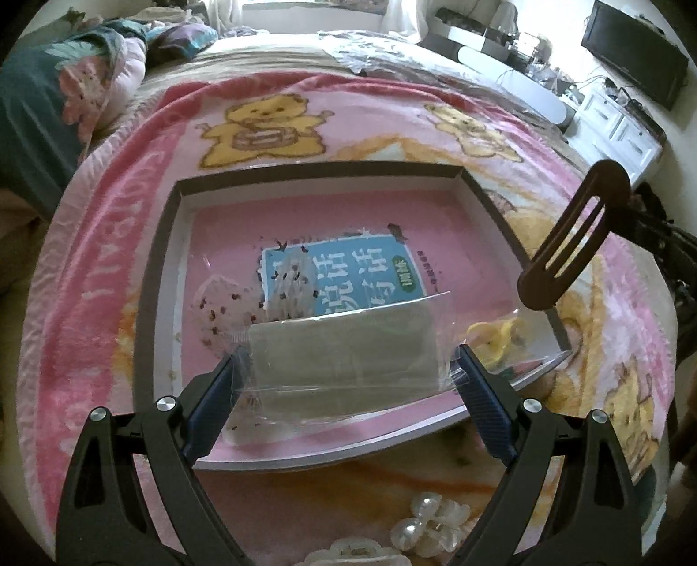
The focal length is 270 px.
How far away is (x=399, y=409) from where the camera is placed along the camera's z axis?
163 mm

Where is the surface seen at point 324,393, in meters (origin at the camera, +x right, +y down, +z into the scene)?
(-0.009, 0.041, 0.094)

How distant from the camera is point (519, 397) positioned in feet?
0.234

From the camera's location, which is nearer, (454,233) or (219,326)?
(219,326)

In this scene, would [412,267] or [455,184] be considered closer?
[412,267]

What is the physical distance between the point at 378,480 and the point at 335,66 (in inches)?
32.77

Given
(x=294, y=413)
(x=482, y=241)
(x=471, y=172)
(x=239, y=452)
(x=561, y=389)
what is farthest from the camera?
(x=471, y=172)

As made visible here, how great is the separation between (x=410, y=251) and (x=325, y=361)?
0.161 meters

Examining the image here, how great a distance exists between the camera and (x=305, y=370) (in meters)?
0.095

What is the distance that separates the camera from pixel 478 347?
18.2 cm

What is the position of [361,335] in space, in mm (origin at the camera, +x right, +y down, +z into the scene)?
(5, 19, 97)

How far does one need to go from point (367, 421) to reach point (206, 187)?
0.234 m

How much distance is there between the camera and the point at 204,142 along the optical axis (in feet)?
0.966

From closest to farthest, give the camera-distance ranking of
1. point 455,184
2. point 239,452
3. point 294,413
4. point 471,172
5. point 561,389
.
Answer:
point 294,413
point 239,452
point 561,389
point 455,184
point 471,172

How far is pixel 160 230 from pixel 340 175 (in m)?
0.170

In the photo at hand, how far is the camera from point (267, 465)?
107mm

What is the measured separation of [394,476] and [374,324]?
0.117 meters

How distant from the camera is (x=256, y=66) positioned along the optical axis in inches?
21.29

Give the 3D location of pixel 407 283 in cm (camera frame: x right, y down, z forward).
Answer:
(4.7, 0.1, 21.4)

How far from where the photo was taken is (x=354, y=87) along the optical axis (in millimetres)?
441

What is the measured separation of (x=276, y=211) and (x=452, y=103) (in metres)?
0.537

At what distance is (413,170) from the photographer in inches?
10.24
